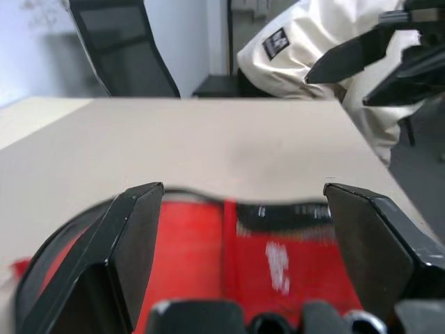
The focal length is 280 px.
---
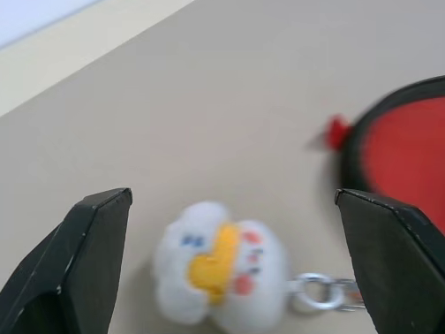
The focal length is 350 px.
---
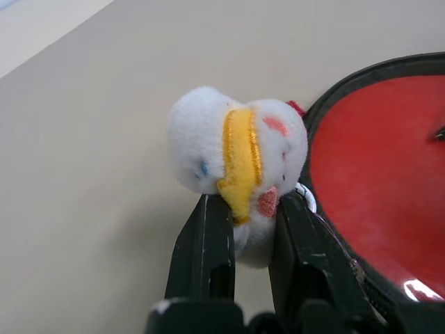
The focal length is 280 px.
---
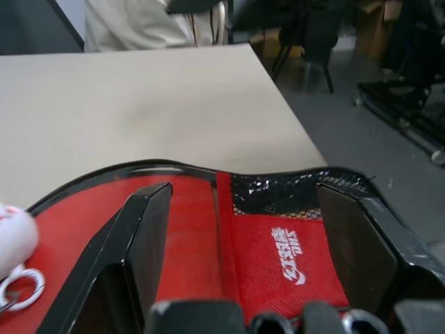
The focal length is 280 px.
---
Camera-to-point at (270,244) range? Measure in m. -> 0.170
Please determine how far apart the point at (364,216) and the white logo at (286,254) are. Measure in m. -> 0.101
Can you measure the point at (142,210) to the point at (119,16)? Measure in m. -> 0.842
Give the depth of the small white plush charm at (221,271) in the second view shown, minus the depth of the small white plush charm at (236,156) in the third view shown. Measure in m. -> 0.095
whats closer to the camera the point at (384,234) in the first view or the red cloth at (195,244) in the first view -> point at (384,234) in the first view
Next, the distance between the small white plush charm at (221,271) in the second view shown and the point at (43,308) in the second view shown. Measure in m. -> 0.116
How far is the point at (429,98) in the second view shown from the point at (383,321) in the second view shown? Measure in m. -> 0.243
